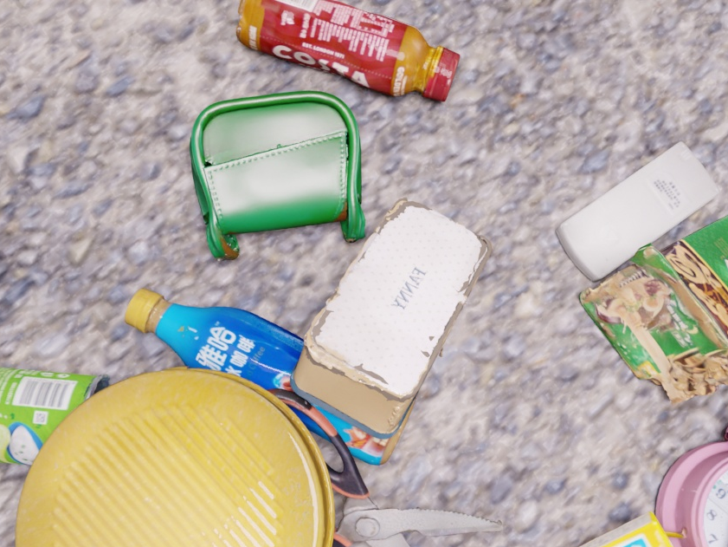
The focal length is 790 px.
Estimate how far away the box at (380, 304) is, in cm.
56.5
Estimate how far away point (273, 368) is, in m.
0.553
